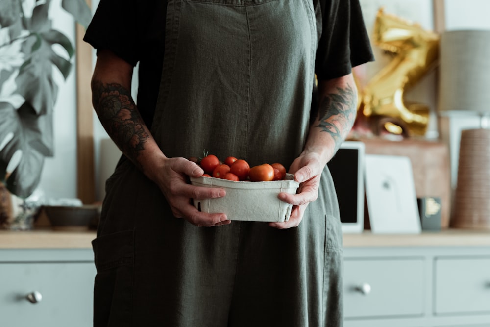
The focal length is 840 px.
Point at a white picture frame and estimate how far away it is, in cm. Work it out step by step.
Pixel: (391, 194)
Endpoints: (382, 155), (400, 233)
Apparent size = √((400 − 382)² + (233 − 155)²) = 80 px
Actual size ≈ 24.5 cm
Distance = focal length × actual size / apparent size = 840 × 24.5 / 80 = 257.2 cm
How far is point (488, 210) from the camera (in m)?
2.727
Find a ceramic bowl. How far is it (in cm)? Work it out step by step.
Pixel: (72, 216)
Endpoints: (46, 215), (98, 217)
Apparent size = √((98 − 46)² + (217 − 215)²) = 52 px
Actual size ≈ 14.1 cm
Distance = focal length × actual size / apparent size = 840 × 14.1 / 52 = 227.8 cm
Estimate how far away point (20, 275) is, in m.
2.116
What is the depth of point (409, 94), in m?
2.867
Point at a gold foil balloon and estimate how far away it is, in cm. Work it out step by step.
Pixel: (398, 77)
Endpoints: (390, 132), (406, 20)
Apparent size = √((406 − 390)² + (132 − 20)²) = 113 px
Actual size ≈ 37.7 cm
Distance = focal length × actual size / apparent size = 840 × 37.7 / 113 = 280.2 cm
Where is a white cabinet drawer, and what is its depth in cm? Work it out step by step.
Pixel: (383, 287)
Endpoints: (344, 290), (424, 285)
Apparent size = √((424 − 344)² + (290 − 285)²) = 80 px
Actual size ≈ 22.5 cm
Distance = focal length × actual size / apparent size = 840 × 22.5 / 80 = 236.2 cm
